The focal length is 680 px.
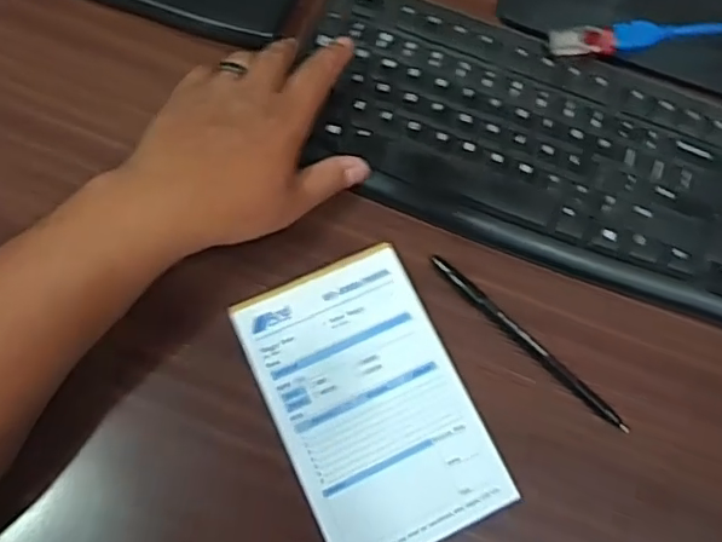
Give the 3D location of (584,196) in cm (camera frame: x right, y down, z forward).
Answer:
(14.2, -4.7, 42.7)

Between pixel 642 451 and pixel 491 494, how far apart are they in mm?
97

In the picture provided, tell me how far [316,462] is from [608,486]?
0.170 m

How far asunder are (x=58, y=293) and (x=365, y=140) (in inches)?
8.05

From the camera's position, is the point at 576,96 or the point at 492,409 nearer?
the point at 492,409

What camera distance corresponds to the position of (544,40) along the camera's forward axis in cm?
46.4

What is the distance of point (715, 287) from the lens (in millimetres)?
413

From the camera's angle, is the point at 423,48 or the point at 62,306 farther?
the point at 423,48

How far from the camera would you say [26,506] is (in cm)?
37.4

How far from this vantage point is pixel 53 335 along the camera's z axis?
33.8 cm

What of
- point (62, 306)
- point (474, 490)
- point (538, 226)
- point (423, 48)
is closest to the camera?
point (62, 306)

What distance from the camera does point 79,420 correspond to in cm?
38.5

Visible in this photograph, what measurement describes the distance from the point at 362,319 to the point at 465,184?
10.9 cm

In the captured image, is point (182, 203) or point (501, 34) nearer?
point (182, 203)

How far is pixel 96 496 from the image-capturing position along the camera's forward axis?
1.242ft

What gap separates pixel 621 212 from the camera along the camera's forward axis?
425 mm

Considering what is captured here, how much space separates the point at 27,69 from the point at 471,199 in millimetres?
326

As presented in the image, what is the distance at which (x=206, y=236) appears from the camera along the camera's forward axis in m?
0.369

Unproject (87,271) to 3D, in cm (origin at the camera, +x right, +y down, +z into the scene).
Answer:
(-13.6, 0.0, 34.0)

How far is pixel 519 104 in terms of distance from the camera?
17.66 inches

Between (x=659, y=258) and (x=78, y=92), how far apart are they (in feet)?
1.350

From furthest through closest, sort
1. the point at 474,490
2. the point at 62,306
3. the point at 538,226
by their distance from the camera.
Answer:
1. the point at 538,226
2. the point at 474,490
3. the point at 62,306

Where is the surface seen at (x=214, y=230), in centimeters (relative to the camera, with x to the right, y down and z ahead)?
(-7.9, -2.2, 37.0)
